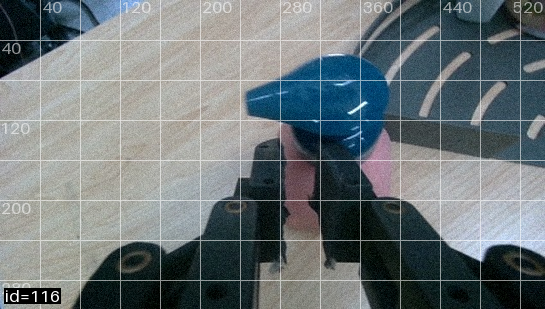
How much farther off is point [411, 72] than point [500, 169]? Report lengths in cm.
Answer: 4.2 centimetres
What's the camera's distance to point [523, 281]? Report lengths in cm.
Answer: 5.1 centimetres
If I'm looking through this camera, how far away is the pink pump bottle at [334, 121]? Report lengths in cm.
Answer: 10.8 centimetres
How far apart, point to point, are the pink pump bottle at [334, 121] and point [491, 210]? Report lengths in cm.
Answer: 17.9 centimetres
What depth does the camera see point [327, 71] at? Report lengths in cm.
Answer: 11.0 centimetres
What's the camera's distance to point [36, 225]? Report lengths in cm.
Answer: 25.7 centimetres
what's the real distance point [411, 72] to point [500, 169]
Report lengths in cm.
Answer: 10.8 centimetres
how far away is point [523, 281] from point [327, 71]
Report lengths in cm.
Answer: 8.5 centimetres
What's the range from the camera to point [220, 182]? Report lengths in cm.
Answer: 24.7 centimetres
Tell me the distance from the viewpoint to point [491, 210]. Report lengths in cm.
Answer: 20.6 centimetres
